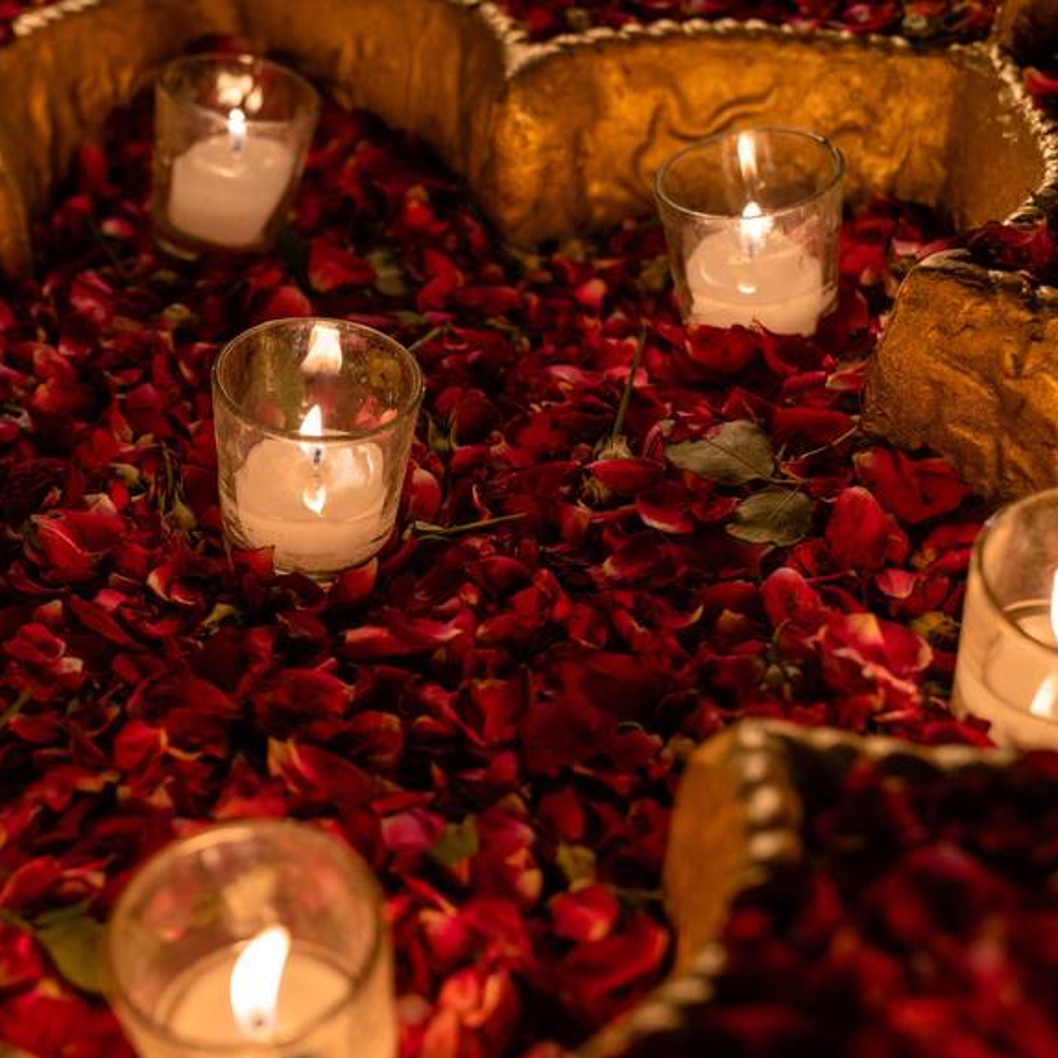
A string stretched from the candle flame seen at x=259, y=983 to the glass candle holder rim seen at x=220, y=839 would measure 3 cm.
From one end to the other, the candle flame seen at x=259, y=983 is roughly 2 cm.
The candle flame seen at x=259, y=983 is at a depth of 52 cm.
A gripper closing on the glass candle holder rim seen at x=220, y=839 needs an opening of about 6 cm.
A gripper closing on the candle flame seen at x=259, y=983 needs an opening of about 1 cm.
